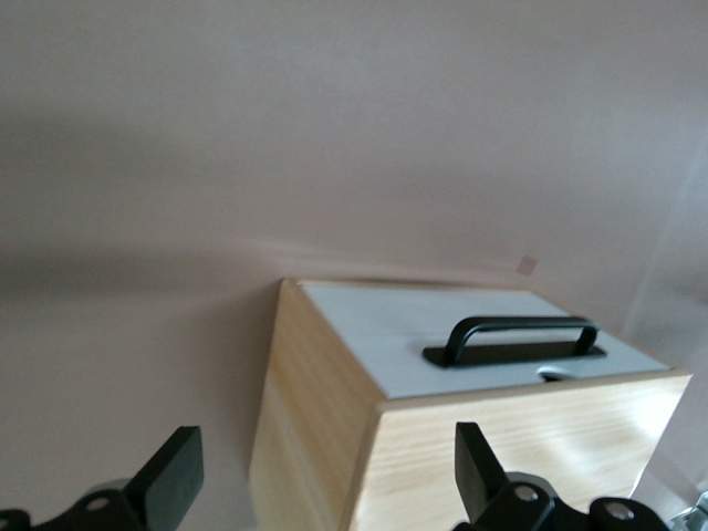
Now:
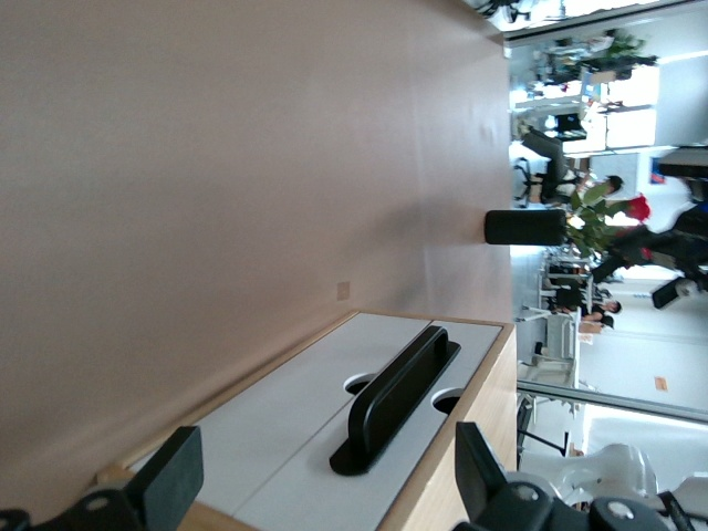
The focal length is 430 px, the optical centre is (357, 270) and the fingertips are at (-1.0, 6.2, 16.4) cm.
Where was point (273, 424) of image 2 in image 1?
[403, 314]
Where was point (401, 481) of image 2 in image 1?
[465, 387]
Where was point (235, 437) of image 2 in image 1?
[372, 306]
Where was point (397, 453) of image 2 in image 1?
[479, 374]
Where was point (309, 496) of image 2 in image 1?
[395, 356]
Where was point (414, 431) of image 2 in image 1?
[505, 373]
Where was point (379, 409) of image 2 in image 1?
[489, 347]
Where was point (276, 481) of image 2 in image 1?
[380, 338]
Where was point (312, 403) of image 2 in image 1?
[440, 320]
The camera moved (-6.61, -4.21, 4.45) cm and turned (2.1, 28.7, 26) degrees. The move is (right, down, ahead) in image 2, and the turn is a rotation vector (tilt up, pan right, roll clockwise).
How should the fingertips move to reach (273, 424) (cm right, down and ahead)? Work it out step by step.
Match in image 1: (403, 314)
Lens distortion: small
Corrected for the turn = (403, 314) rotated by (-2.1, -28.7, -26) degrees = (206, 358)
Parallax in x = 206 - 273 = -67 px
Pixels from centre = 206 - 357 = -151 px
Depth = (focal length · move right - pixels from centre · move ahead) / parallax = (430 · (-6.61) - (-151) · 4.45) / (-67) = (-2842.3 - (-671.95)) / (-67) = -2170.35 / (-67) = 32.4 cm
Right of the camera = (x - centre x) · depth / focal length = (273 - 357) · 32.4 / 430 = -6.3 cm
Down from the camera = (y - centre y) · depth / focal length = (424 - 270) · 32.4 / 430 = 11.6 cm
Offset = (right, down, depth) - fingertips = (-6.3, 11.6, 32.4) - (-1.0, 6.2, 16.4) = (-5.3, 5.4, 16.0) cm
Between the fingers? no
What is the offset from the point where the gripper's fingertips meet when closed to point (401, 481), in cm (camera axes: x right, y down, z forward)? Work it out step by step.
Match in image 1: (465, 387)
Lens distortion: small
Corrected for the turn = (465, 387) rotated by (-2.1, -28.7, -26) degrees = (297, 390)
Parallax in x = 297 - 401 = -104 px
Pixels from centre = 297 - 357 = -60 px
Depth = (focal length · move right - pixels from centre · move ahead) / parallax = (430 · (-6.61) - (-60) · 4.45) / (-104) = (-2842.3 - (-267)) / (-104) = -2575.3 / (-104) = 24.8 cm
Right of the camera = (x - centre x) · depth / focal length = (401 - 357) · 24.8 / 430 = 2.5 cm
Down from the camera = (y - centre y) · depth / focal length = (481 - 270) · 24.8 / 430 = 12.2 cm
Offset = (right, down, depth) - fingertips = (2.5, 12.2, 24.8) - (-1.0, 6.2, 16.4) = (3.5, 6.0, 8.4) cm
Between the fingers? no
